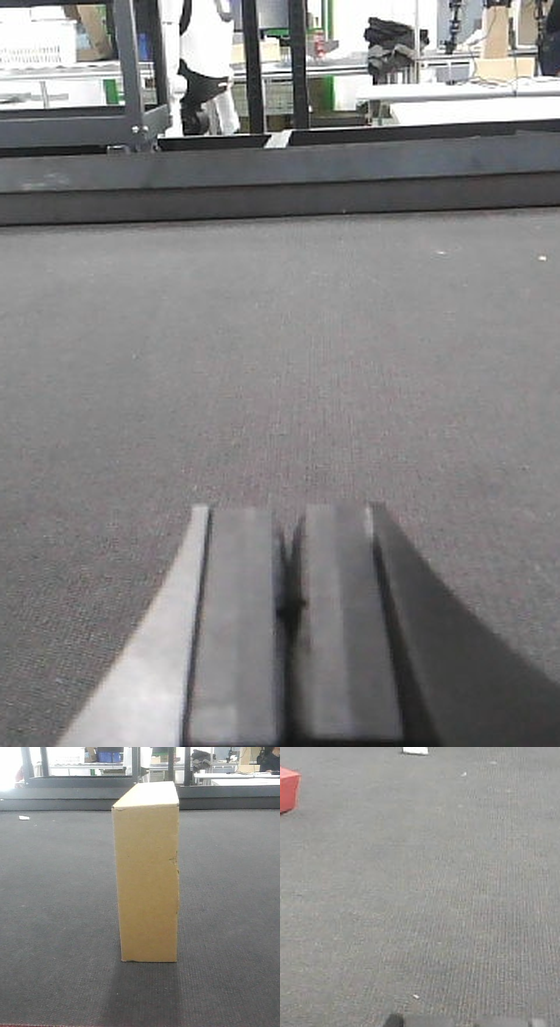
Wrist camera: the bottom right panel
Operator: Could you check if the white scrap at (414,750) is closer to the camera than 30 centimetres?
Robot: no
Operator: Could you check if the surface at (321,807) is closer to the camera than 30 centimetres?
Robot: no
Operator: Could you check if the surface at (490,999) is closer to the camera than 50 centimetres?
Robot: yes
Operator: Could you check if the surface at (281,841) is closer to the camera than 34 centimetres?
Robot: no
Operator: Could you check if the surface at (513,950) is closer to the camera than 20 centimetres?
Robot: no
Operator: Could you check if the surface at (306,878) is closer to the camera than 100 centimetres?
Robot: yes
